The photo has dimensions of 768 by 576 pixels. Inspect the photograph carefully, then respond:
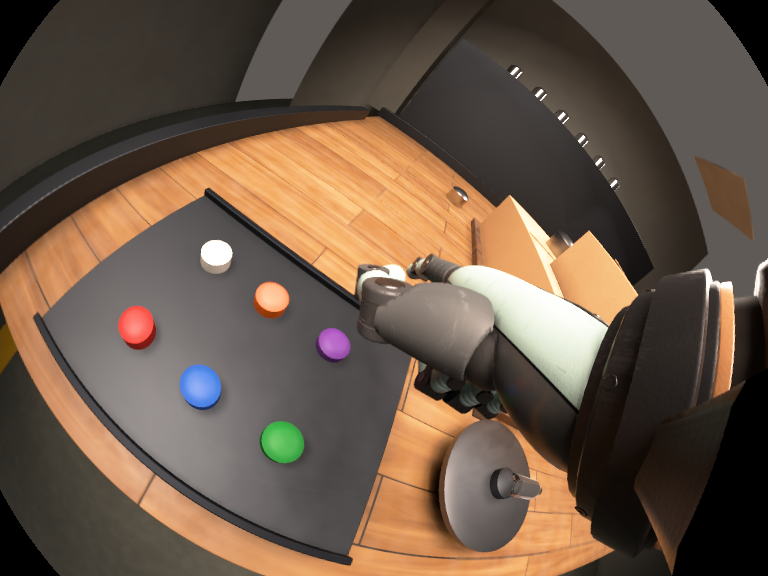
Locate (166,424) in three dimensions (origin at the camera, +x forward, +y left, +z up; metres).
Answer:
(0.151, 0.191, -0.120)

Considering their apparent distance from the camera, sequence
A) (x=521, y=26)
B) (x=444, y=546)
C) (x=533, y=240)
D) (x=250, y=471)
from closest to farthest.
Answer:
(x=250, y=471) → (x=444, y=546) → (x=533, y=240) → (x=521, y=26)

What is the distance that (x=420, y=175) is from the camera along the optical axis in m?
1.06

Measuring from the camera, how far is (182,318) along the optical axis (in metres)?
0.21

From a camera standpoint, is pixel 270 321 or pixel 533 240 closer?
pixel 270 321

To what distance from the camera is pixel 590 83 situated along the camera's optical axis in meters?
1.13

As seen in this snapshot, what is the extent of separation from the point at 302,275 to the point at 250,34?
3.02 meters

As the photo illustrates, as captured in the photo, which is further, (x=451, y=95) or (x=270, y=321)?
(x=451, y=95)

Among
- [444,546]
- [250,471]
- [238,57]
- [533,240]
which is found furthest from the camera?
[238,57]

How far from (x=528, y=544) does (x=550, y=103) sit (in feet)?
8.01

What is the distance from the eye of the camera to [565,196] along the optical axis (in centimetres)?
149.9

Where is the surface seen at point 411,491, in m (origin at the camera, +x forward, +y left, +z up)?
(0.273, -0.036, -0.270)

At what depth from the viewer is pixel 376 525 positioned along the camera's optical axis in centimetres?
22.1

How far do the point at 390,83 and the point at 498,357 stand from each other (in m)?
2.06

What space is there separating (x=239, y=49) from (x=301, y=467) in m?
3.21

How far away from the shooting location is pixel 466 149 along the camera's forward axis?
1.55 m

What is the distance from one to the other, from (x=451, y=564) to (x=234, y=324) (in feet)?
1.44

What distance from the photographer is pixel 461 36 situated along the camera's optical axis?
4.034 ft

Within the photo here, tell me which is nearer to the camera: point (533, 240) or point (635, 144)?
point (533, 240)

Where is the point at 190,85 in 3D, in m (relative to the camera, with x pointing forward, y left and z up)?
(1.420, 1.798, 1.882)

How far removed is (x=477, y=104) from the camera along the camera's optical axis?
52.74 inches

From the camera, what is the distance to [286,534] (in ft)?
0.48

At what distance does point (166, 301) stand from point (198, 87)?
2814 millimetres
